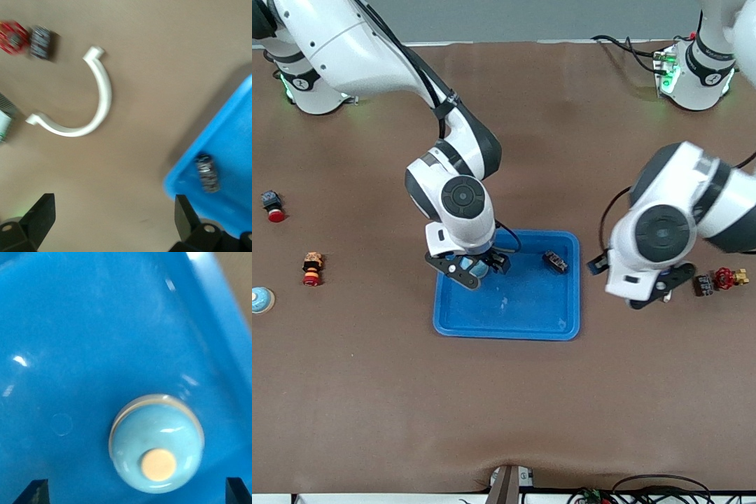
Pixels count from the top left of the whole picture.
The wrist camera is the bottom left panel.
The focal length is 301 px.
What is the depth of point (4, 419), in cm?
20.7
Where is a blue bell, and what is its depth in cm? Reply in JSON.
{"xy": [155, 453], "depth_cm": 17.6}
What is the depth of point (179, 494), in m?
0.224
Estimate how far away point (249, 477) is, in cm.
22.2
